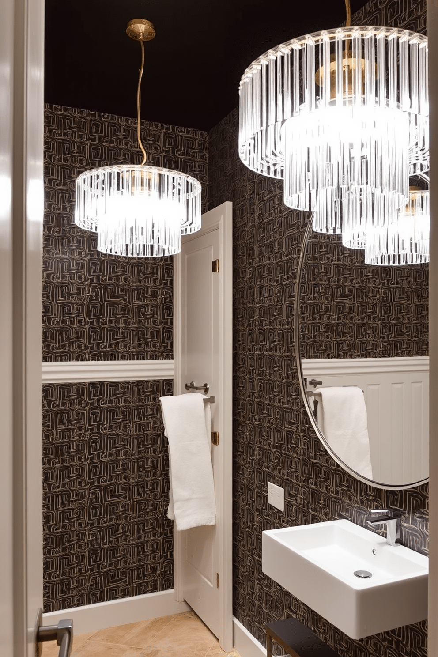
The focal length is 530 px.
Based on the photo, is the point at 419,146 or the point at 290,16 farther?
the point at 290,16

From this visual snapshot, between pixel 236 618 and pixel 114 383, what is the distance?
55.3 inches

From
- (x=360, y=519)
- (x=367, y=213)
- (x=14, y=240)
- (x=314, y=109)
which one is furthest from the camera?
(x=360, y=519)

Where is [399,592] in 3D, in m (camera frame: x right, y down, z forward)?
(0.53, 0.77, 1.54)

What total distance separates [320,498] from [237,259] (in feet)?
4.30

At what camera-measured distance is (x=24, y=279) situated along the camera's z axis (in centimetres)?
65

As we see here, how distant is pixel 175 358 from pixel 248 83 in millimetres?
2066

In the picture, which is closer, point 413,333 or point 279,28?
point 413,333

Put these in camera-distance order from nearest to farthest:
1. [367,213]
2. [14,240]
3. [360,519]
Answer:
1. [14,240]
2. [367,213]
3. [360,519]

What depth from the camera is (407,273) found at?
170 centimetres

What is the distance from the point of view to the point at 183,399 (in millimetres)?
2900

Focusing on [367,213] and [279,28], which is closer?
[367,213]

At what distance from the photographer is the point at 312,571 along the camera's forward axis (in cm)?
169

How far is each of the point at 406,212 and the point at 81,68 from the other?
1735 mm

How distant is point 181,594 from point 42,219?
9.47ft

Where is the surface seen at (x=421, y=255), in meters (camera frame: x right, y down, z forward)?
(0.64, -0.23, 1.66)

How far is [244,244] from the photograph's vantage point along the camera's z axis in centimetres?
277

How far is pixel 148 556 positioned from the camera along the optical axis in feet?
10.1

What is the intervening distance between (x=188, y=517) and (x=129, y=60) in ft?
7.47

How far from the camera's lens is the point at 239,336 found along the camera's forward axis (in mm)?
2824

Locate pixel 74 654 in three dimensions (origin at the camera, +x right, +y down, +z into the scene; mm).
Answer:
(-732, 1651, 2674)

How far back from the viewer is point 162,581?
3.11m

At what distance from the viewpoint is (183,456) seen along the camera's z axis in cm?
284
